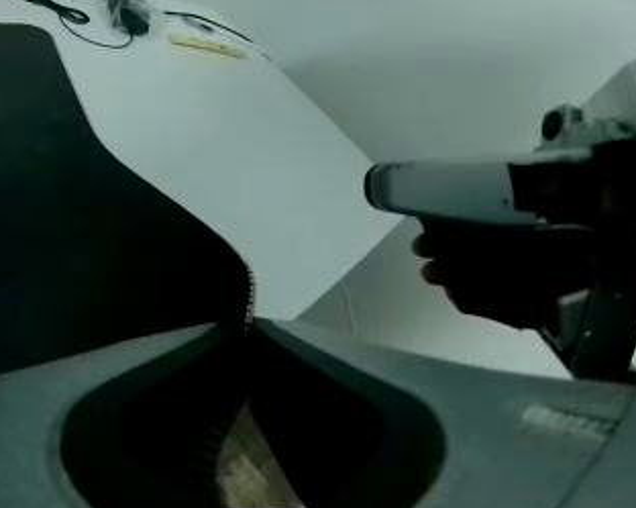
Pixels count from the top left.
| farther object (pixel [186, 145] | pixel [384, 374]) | Pixel [186, 145] |
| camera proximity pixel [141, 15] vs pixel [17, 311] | Pixel [17, 311] |
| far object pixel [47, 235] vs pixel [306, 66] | Pixel [306, 66] |
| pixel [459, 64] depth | 46 centimeters |
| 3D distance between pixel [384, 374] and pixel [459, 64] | 56 centimeters |
